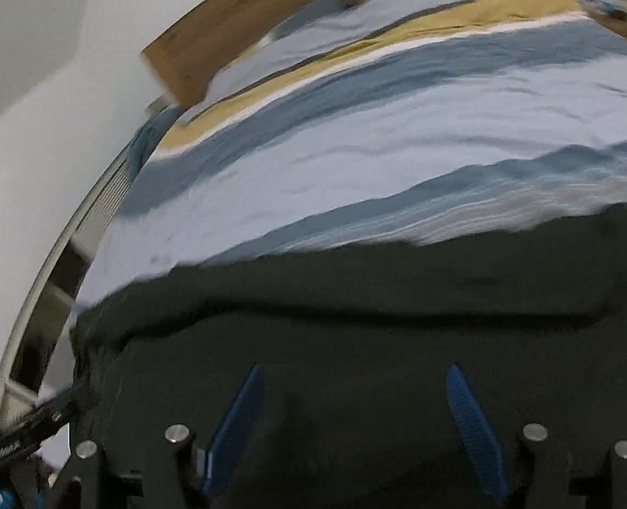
Operator: which is deeper the spot at pixel 416,110 or the spot at pixel 307,141
Robot: spot at pixel 307,141
Operator: which is deeper the spot at pixel 320,239 or the spot at pixel 486,169
Robot: spot at pixel 320,239
Operator: which is deeper the spot at pixel 499,167 or the spot at pixel 233,108
Robot: spot at pixel 233,108
Operator: Tell me how far into the scene the spot at pixel 469,96 sits, measured from the camera. Answer in centimeters. Digits only.
Robot: 49.3
Operator: Distance from the spot at pixel 416,110 to the spot at pixel 320,239 in centimeters? Digits only.
Robot: 30.9
